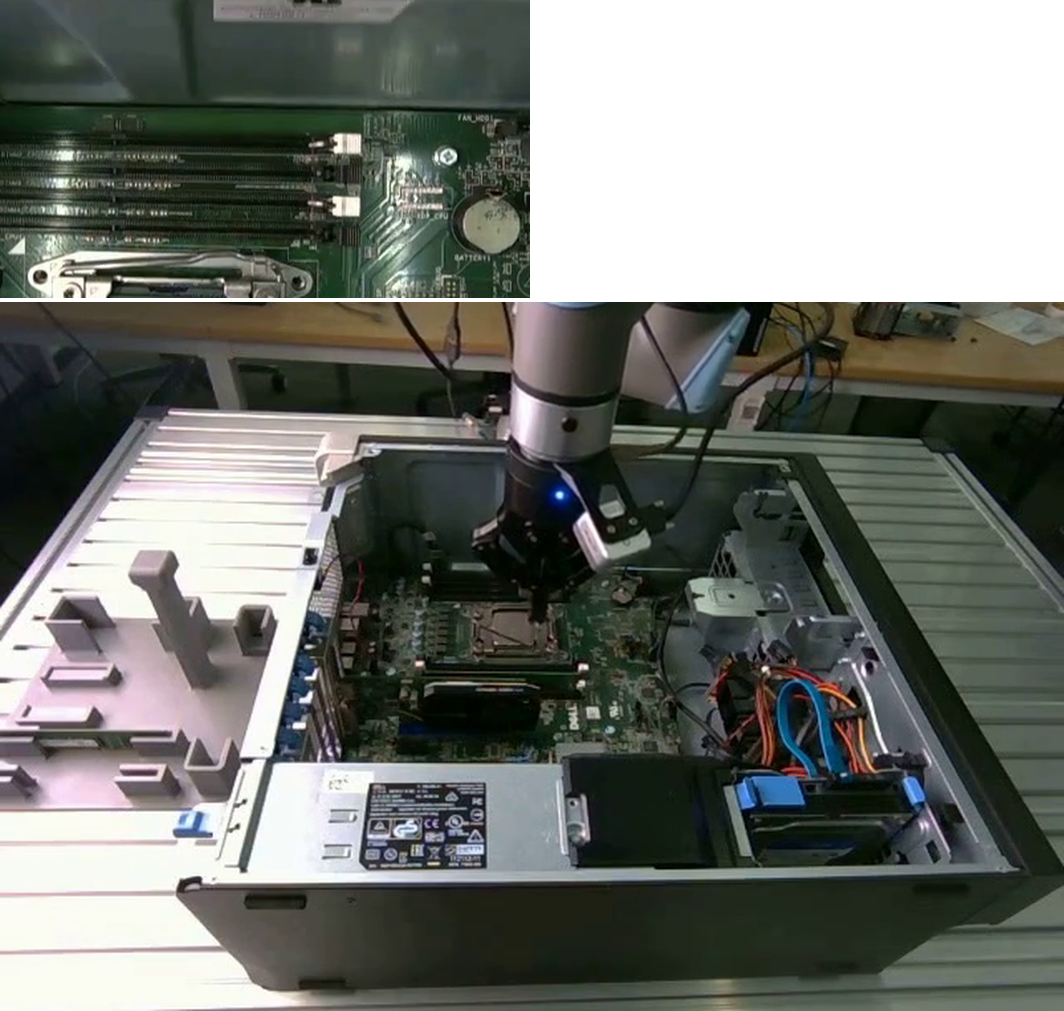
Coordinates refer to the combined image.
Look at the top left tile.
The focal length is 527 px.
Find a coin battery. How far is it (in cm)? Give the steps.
Position in the image: (490, 223)
Opposite edges: (452, 223), (520, 223)
Size in the image = 520 - 452 = 68 px
Real size ≈ 2.2 cm
Distance from the camera = focal length · real size / size in the image = 527 · 2.2 / 68 = 17.1 cm
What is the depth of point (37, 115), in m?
0.194
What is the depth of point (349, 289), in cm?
18.9
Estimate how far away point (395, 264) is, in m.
0.189
